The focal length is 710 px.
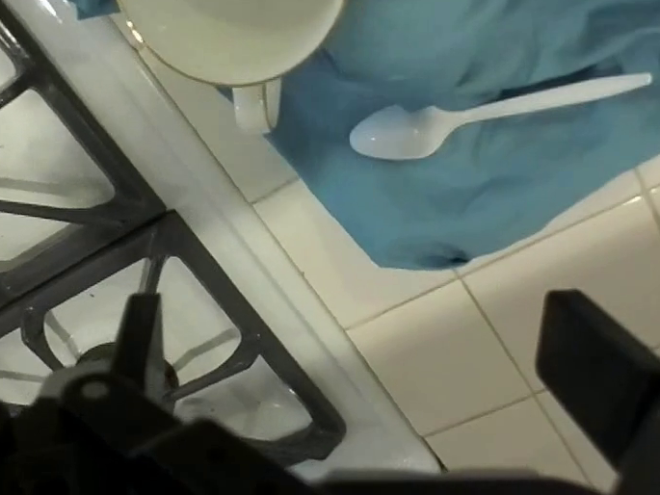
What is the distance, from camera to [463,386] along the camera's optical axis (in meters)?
0.51

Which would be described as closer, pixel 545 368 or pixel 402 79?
pixel 545 368

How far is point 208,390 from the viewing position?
52.4cm

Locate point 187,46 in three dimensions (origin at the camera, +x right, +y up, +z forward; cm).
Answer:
(-5.7, 8.0, 27.4)

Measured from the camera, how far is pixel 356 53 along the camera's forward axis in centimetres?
32.4

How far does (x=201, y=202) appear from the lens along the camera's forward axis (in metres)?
0.43

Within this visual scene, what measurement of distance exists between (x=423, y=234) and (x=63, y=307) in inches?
10.17

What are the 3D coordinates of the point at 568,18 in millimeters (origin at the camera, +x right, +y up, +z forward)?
(116, 113, 368)

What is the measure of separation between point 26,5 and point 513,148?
10.59 inches

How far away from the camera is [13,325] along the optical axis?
473 mm

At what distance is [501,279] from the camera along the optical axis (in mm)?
464

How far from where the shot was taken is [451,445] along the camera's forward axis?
21.50 inches

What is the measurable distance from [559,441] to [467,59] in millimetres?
325

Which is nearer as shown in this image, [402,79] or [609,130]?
[402,79]

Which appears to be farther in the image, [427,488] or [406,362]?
[406,362]

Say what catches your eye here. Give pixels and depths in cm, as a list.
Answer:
- plastic spoon [469, 115]: 37.5 cm
- blue cloth [527, 23]: 36.3 cm

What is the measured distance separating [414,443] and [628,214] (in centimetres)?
22.5

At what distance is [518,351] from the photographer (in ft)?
1.63
